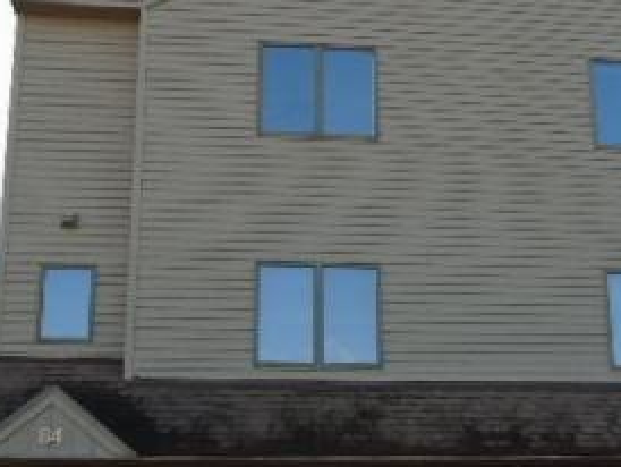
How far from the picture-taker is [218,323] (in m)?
11.6

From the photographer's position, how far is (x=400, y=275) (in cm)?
1189

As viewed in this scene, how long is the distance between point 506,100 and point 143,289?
5.28 m

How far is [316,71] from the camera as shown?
41.6 feet

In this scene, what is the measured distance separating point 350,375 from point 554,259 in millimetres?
3050

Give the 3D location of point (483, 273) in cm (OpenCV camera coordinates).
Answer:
(219, 50, 1198)

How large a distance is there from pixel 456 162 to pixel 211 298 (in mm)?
3585

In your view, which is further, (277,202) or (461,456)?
(277,202)

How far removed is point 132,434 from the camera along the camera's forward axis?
1038 centimetres

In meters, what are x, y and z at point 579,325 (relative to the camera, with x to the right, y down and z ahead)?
(3.40, 1.16, 11.87)

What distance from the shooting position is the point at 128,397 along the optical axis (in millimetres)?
10988

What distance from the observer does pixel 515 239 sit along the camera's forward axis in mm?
12136

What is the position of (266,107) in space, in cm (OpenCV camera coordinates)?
(-55, -160, 1251)

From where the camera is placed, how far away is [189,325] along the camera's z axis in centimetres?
1158

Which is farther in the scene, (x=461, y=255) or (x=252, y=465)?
(x=461, y=255)

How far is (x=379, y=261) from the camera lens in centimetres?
1193

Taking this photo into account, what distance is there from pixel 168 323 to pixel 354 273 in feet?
7.64

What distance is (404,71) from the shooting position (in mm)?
12706

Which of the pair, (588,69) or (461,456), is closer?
(461,456)

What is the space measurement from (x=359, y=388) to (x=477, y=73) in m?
4.53

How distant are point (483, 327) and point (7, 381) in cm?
564
